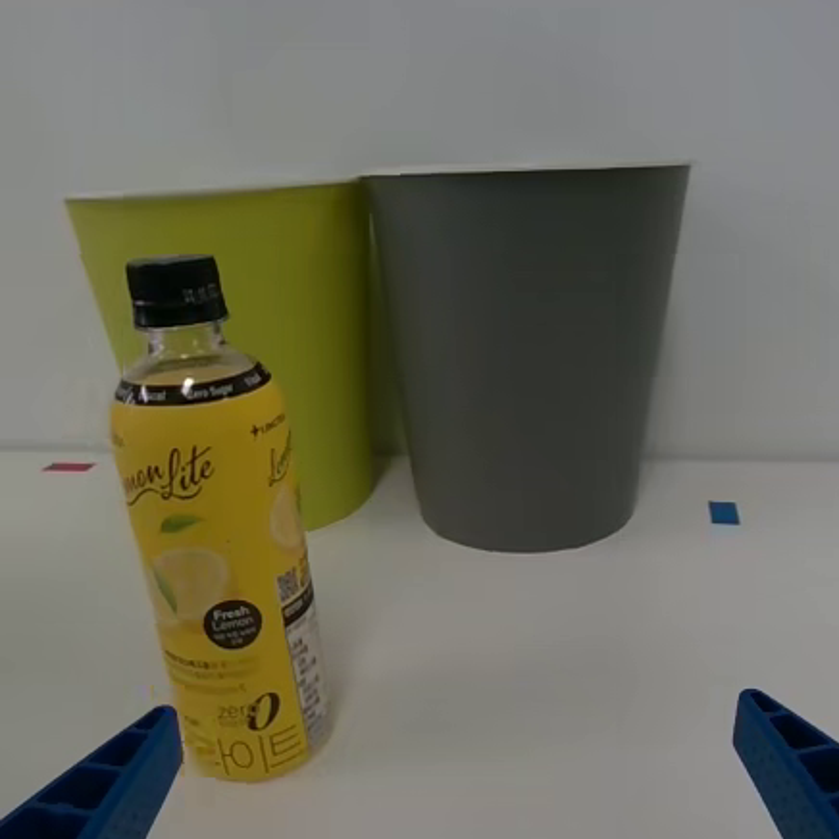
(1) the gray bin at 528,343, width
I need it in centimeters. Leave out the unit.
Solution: 16.2
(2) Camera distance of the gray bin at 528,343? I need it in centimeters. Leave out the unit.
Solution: 42.2
